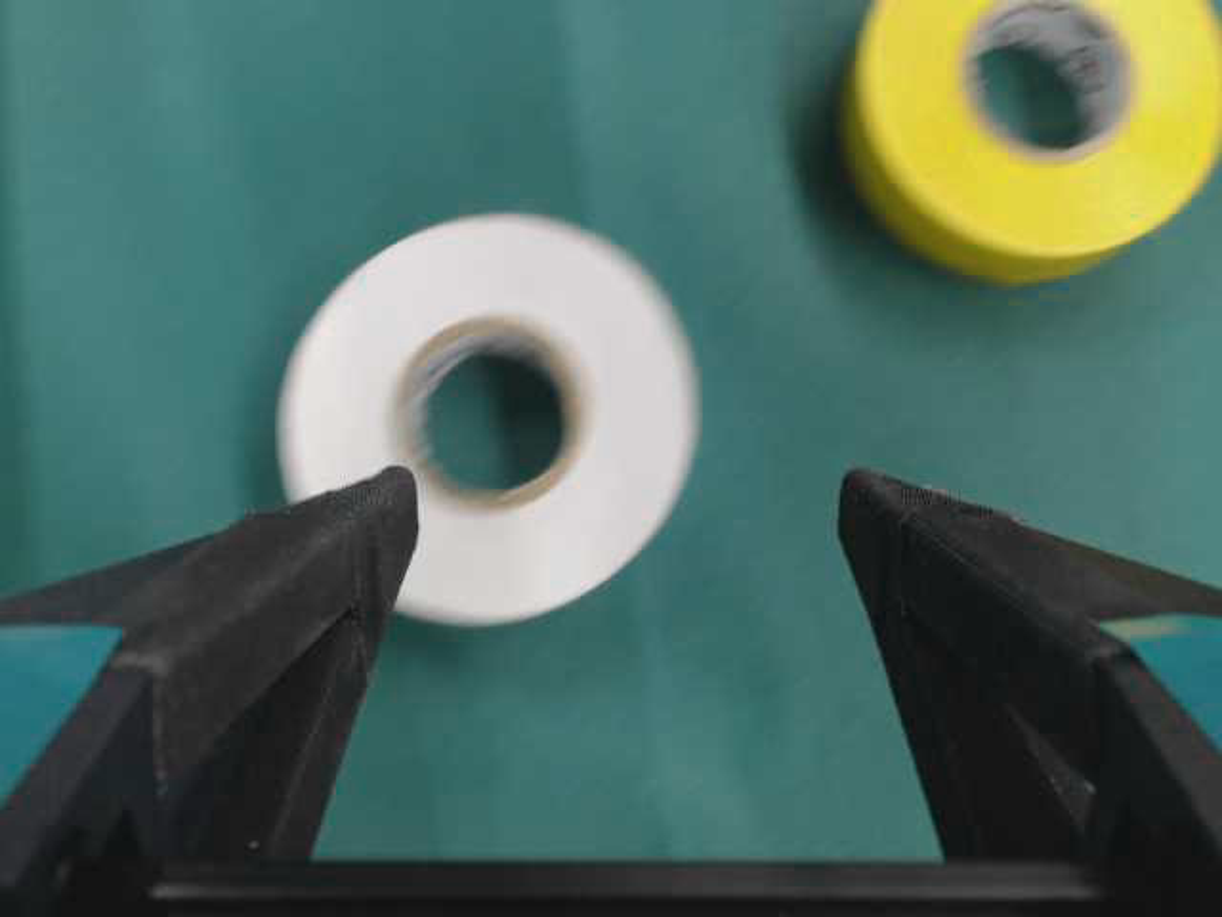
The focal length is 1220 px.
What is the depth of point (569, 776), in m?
0.235
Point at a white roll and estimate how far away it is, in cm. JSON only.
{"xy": [531, 287], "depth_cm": 23.3}
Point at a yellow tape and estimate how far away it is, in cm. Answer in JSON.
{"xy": [1007, 211], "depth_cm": 23.9}
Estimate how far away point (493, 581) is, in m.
0.224
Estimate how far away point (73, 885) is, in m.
0.086
